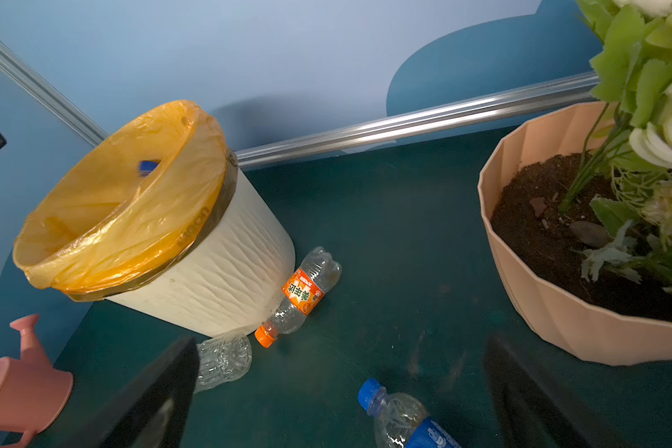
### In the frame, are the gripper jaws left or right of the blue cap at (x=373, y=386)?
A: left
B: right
A: left

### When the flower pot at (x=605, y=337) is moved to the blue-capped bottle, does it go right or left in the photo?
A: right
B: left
B: left

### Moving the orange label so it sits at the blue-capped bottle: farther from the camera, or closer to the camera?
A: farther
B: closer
B: closer

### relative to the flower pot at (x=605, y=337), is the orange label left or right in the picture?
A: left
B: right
A: left

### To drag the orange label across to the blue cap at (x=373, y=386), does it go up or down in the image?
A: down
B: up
A: down

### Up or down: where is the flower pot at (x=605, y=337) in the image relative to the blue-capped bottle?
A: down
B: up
B: up

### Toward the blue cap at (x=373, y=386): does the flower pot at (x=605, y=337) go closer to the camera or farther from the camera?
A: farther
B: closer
A: farther

